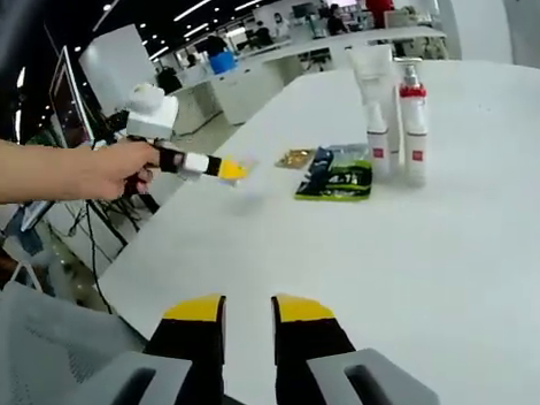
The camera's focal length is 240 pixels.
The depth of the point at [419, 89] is 0.233 m.
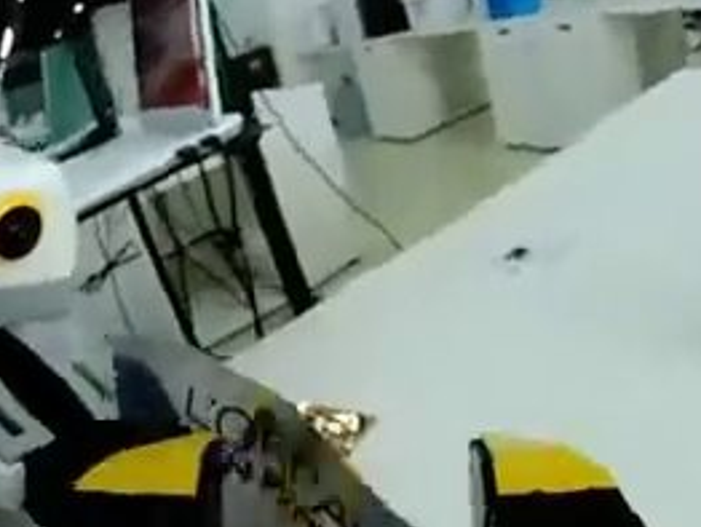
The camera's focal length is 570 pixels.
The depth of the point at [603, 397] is 0.336 m.
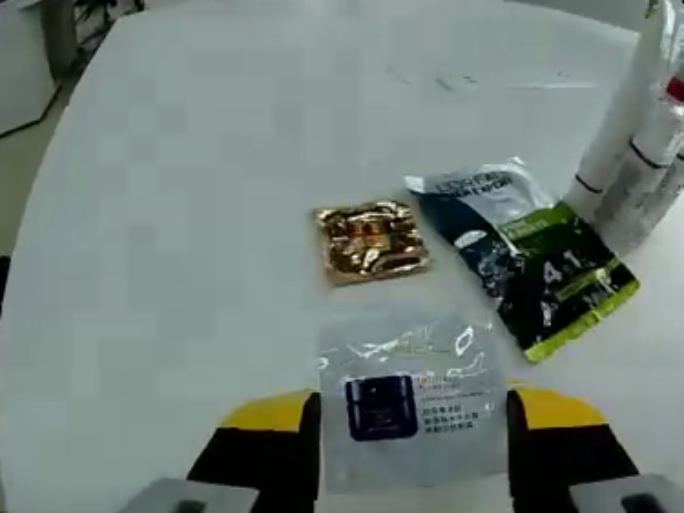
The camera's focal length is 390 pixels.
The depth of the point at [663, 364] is 0.181 m.
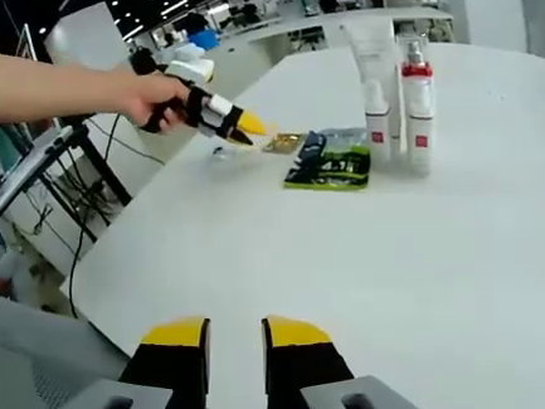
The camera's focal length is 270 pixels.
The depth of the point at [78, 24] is 2.726 m.
